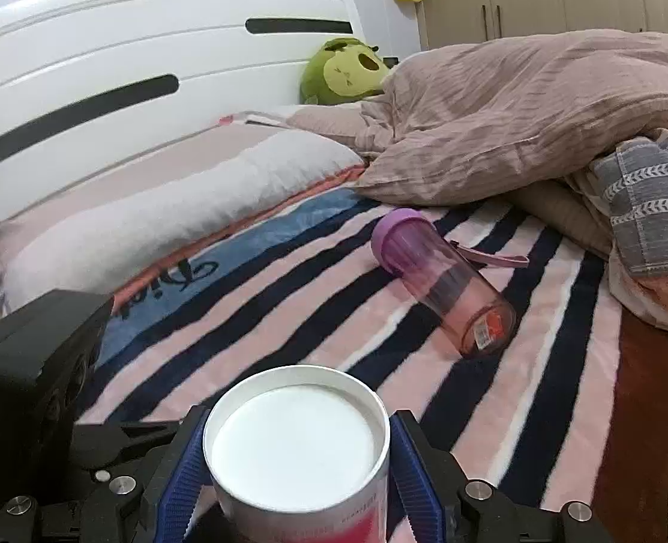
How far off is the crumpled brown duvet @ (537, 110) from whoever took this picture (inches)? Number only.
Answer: 16.5
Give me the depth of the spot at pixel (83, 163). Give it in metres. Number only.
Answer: 0.654
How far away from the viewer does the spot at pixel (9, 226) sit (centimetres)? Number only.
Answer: 41.8
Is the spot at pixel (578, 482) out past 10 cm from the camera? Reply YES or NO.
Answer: YES
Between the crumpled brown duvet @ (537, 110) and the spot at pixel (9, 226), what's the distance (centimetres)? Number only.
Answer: 80.2
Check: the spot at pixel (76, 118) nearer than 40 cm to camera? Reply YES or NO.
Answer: NO
